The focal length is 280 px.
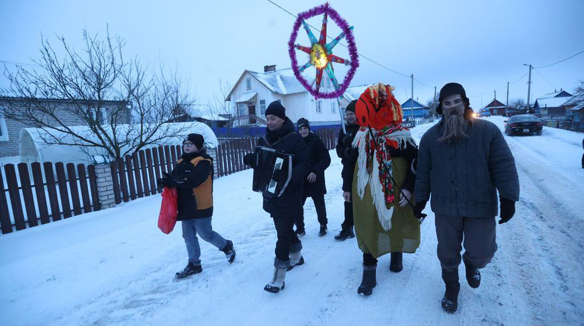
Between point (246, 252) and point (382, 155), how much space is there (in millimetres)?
2270

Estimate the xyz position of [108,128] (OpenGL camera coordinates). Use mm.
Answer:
(-5621, 1058, -8570)

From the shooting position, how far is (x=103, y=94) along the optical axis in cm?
669

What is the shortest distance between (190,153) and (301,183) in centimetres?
132

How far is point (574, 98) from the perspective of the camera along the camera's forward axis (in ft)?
128

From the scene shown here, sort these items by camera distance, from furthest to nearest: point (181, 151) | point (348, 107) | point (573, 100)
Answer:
1. point (573, 100)
2. point (181, 151)
3. point (348, 107)

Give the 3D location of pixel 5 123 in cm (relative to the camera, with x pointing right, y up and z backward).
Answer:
(-1602, 224, -1566)

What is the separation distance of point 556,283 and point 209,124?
31104 mm

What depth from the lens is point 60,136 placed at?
27.2ft

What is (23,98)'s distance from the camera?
5.88m

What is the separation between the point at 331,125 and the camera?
3266cm

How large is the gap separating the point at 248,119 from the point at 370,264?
24.2 m

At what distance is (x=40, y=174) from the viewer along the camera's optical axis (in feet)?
17.5

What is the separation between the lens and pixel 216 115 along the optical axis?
1748 centimetres

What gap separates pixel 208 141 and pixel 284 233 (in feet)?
22.6

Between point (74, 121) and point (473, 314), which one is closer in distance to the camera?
point (473, 314)

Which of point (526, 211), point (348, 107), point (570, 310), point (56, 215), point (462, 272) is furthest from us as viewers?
point (56, 215)

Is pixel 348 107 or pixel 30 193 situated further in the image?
pixel 30 193

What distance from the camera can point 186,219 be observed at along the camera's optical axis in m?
3.18

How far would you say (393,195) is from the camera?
2.53 meters

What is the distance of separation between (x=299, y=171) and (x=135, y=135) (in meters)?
7.21

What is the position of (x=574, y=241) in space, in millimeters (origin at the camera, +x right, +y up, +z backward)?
(3437, -952, -3408)

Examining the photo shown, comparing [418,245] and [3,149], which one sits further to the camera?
[3,149]
